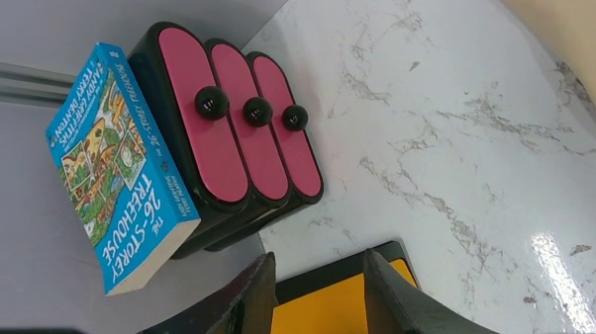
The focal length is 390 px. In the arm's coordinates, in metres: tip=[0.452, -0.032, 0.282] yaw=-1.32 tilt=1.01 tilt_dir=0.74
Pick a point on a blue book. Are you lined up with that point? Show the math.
Blue book: at (109, 169)
Going straight down, the gripper lands at: (493, 220)
Gap right in the picture ~ -0.277 m
Gap up in the picture ~ 0.049 m
Picture right, in the arm's axes = (cos(yaw), sin(yaw)) = (cos(-1.32), sin(-1.32)) = (0.248, -0.969)
Picture up, in the arm's axes = (-sin(yaw), cos(yaw)) = (0.969, 0.248)
Move = gap right * picture right + gap up * picture up = -0.277 * (0.248, -0.969) + 0.049 * (0.969, 0.248) = (-0.021, 0.281) m
Target = tip + move = (0.452, -0.032) + (-0.021, 0.281) = (0.431, 0.249) m
Distance to move = sqrt((-0.021)**2 + 0.281**2) = 0.282 m
Lined up (within 0.02 m)? 0.282 >= 0.02, so no
